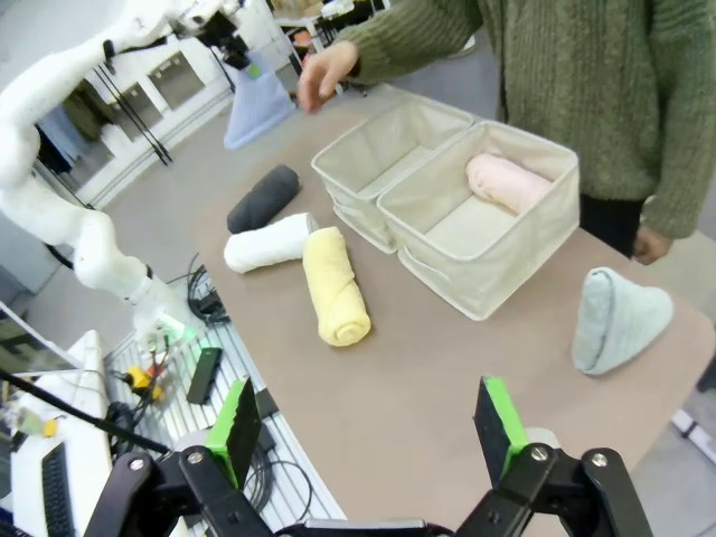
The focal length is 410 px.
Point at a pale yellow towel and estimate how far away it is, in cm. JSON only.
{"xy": [344, 321], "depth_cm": 62.6}
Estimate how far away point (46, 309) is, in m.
3.062
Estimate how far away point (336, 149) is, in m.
0.820
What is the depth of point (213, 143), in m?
3.509
